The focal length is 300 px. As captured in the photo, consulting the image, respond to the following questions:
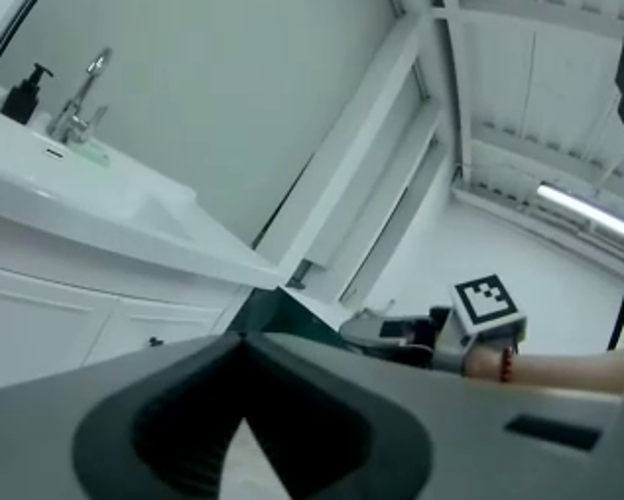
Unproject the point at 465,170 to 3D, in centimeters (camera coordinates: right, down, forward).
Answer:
(217.5, -103.3, 395.4)

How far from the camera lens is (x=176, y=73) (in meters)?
0.895

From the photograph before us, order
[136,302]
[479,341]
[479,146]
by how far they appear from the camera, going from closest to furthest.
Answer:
[479,341] → [136,302] → [479,146]

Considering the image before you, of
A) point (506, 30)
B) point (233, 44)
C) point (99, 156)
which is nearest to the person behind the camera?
point (99, 156)

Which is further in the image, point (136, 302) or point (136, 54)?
point (136, 54)

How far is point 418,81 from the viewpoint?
2431 millimetres

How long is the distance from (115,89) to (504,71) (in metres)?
2.968

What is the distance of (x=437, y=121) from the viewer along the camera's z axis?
8.775 feet

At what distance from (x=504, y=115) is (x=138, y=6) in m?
3.391

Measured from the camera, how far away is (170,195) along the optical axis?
89.3 cm

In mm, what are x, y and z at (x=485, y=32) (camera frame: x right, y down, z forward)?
(1472, -1622, 1875)

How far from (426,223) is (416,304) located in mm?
1275

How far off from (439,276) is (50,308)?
15.471ft

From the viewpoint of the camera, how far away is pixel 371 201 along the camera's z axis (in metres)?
2.717

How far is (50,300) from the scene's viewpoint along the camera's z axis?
358mm

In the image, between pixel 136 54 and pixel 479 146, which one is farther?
pixel 479 146

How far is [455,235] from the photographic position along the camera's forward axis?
448.1 cm

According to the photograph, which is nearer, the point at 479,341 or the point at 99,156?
the point at 479,341

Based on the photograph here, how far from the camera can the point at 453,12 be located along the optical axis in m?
1.623

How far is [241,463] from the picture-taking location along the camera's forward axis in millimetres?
1082

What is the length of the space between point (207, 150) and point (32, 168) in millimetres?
945

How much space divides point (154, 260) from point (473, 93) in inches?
132.60

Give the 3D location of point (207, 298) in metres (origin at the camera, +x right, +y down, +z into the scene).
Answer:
(-0.230, 0.114, 0.643)
